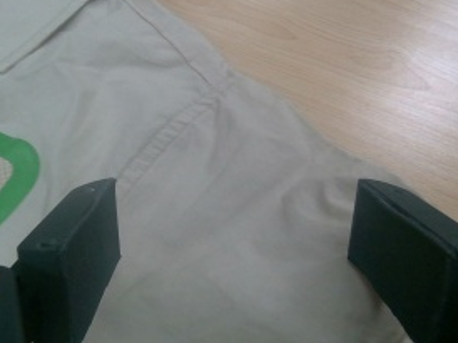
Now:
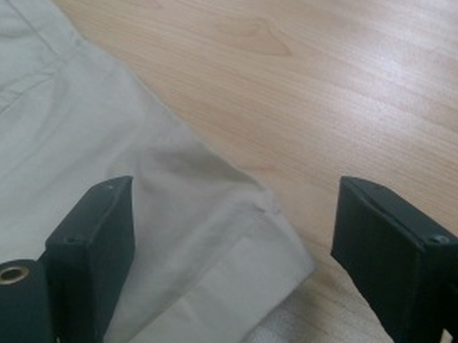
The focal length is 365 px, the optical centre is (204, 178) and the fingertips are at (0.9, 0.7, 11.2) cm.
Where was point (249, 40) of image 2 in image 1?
[387, 73]
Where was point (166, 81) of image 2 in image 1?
[315, 113]
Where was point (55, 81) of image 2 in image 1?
[215, 111]
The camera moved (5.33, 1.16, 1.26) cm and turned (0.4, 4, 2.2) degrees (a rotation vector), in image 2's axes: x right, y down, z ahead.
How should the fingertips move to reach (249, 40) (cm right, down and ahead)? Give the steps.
Same point in image 1: (387, 73)
Lens distortion: small
Corrected for the turn = (387, 73) rotated by (-0.4, -4, -2.2) degrees = (352, 73)
Shift in x = 352 − 249 = 103 px
Pixels from centre = 352 − 204 = 148 px
Depth = (focal length × move right − pixels from centre × move ahead) ÷ shift = (365 × 5.33 − 148 × 1.26) ÷ 103 = (1945.45 − 186.48) ÷ 103 = 1758.97 ÷ 103 = 17.1 cm
Right of the camera = (x − centre x) × depth ÷ focal length = (249 − 204) × 17.1 ÷ 365 = 2.1 cm
Down from the camera = (y − centre y) × depth ÷ focal length = (40 − 178) × 17.1 ÷ 365 = -6.5 cm
From the fingertips = (right, down, depth) − fingertips = (2.1, -6.5, 17.1) − (0.9, 0.7, 11.2) = (1.2, -7.2, 5.9) cm
Between the fingers? no
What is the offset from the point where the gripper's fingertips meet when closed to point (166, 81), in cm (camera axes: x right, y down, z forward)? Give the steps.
Same point in image 1: (315, 113)
Lens distortion: small
Corrected for the turn = (315, 113) rotated by (-0.4, -4, -2.2) degrees = (285, 113)
Shift in x = 285 − 166 = 119 px
Pixels from centre = 285 − 204 = 81 px
Depth = (focal length × move right − pixels from centre × move ahead) ÷ shift = (365 × 5.33 − 81 × 1.26) ÷ 119 = (1945.45 − 102.06) ÷ 119 = 1843.39 ÷ 119 = 15.5 cm
Right of the camera = (x − centre x) × depth ÷ focal length = (166 − 204) × 15.5 ÷ 365 = -1.6 cm
Down from the camera = (y − centre y) × depth ÷ focal length = (81 − 178) × 15.5 ÷ 365 = -4.1 cm
From the fingertips = (right, down, depth) − fingertips = (-1.6, -4.1, 15.5) − (0.9, 0.7, 11.2) = (-2.5, -4.8, 4.3) cm
Between the fingers? no
